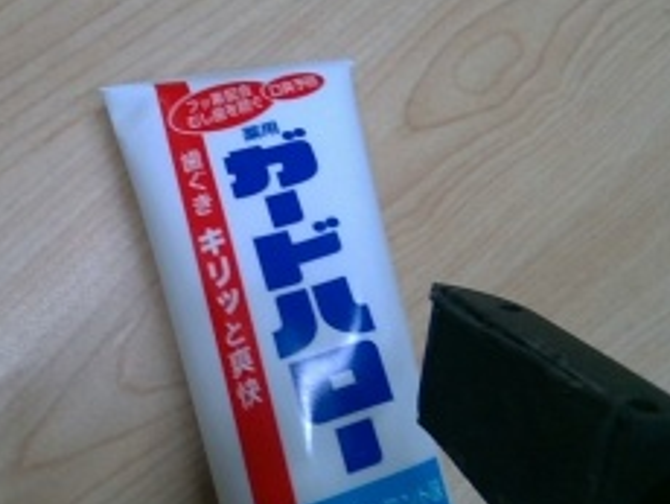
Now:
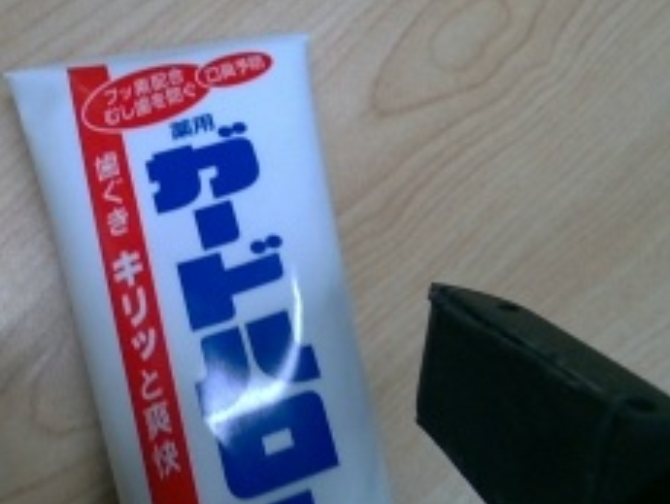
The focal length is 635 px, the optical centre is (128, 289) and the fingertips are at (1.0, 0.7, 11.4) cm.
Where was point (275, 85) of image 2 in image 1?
[327, 99]
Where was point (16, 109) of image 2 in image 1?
[108, 117]
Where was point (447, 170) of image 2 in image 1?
[471, 177]
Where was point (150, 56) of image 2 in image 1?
[221, 75]
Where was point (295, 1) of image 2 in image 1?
[339, 34]
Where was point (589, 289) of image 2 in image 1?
[600, 281]
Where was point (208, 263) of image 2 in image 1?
[278, 238]
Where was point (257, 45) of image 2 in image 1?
[311, 67]
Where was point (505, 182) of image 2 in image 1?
[522, 187]
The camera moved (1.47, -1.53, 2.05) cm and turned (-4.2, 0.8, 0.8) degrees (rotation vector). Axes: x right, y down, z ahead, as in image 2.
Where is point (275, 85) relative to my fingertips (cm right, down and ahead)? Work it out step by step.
Match in image 1: (327, 99)
Lens distortion: small
With the camera's turn undone = (327, 99) rotated by (4.2, -0.8, -0.8) degrees = (319, 45)
Parallax in x = 319 - 275 = 44 px
Pixels from centre = 319 - 128 = 191 px
Depth = (focal length * move right - pixels from centre * move ahead) / parallax = (635 * 1.47 - 191 * 2.05) / 44 = (933.45 - 391.55) / 44 = 541.9 / 44 = 12.3 cm
Right of the camera = (x - centre x) * depth / focal length = (275 - 128) * 12.3 / 635 = 2.8 cm
Down from the camera = (y - centre y) * depth / focal length = (85 - 289) * 12.3 / 635 = -4.0 cm
From the fingertips = (right, down, depth) - fingertips = (2.8, -4.0, 12.3) - (1.0, 0.7, 11.4) = (1.8, -4.7, 0.9) cm
Between the fingers? no
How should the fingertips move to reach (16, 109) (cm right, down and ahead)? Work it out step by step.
Match in image 1: (108, 117)
Lens distortion: small
With the camera's turn undone = (108, 117) rotated by (4.2, -0.8, -0.8) degrees = (96, 66)
Parallax in x = 96 - 16 = 80 px
Pixels from centre = 96 - 128 = -32 px
Depth = (focal length * move right - pixels from centre * move ahead) / parallax = (635 * 1.47 - (-32) * 2.05) / 80 = (933.45 - (-65.6)) / 80 = 999.05 / 80 = 12.5 cm
Right of the camera = (x - centre x) * depth / focal length = (16 - 128) * 12.5 / 635 = -2.2 cm
Down from the camera = (y - centre y) * depth / focal length = (109 - 289) * 12.5 / 635 = -3.5 cm
From the fingertips = (right, down, depth) - fingertips = (-2.2, -3.5, 12.5) - (1.0, 0.7, 11.4) = (-3.2, -4.2, 1.1) cm
Between the fingers? no
